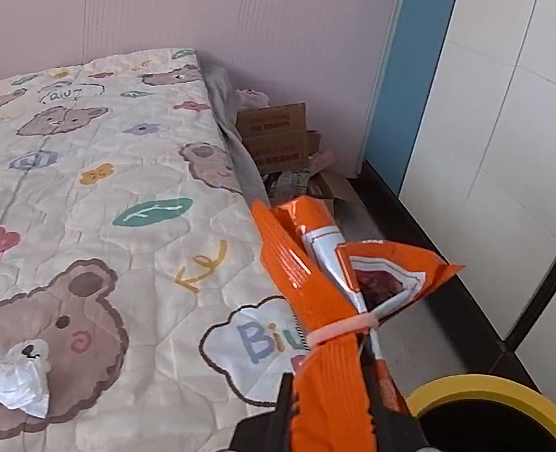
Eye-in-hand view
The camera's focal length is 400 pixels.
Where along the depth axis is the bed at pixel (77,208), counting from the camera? 20.0 inches
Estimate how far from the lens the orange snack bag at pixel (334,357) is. 3.8 inches
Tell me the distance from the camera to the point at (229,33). 55.6 inches
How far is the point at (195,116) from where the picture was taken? 33.1 inches
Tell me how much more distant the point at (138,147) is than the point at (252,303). 11.8 inches
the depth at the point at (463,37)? 41.1 inches
